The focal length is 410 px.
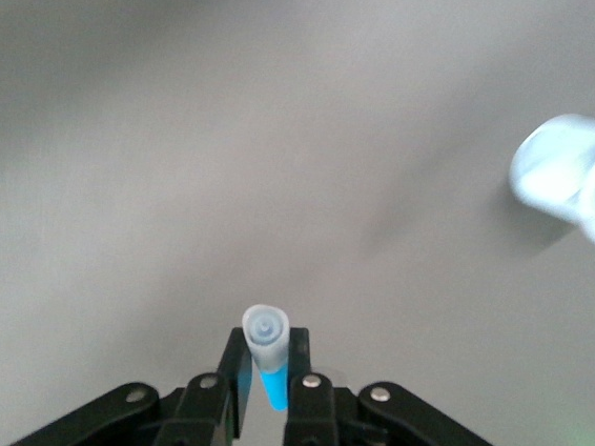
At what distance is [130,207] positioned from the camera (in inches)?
13.93

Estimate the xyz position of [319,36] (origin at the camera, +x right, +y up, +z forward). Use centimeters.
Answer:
(1.8, 15.3, 32.9)

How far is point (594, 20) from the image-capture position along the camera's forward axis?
0.351 m

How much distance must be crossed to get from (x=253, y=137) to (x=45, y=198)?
18.7 cm

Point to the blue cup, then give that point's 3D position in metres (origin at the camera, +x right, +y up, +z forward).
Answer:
(571,178), at (0.218, 0.036, 0.326)

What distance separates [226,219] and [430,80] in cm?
21.6

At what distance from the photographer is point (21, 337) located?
0.380 meters

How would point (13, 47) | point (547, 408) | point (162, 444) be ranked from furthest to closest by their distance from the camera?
point (547, 408) > point (13, 47) > point (162, 444)

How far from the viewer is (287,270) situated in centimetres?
39.0

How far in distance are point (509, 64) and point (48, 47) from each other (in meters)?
0.382

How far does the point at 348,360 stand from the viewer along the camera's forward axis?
430 millimetres

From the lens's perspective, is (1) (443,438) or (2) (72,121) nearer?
(1) (443,438)

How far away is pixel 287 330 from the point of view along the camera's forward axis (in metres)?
0.147

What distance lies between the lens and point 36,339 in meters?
0.383

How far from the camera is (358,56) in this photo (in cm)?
33.7

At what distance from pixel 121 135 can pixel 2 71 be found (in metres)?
0.100

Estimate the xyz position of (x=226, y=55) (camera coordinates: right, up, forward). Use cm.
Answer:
(-5.8, 13.6, 32.5)

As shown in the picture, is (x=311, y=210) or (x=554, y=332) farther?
(x=554, y=332)
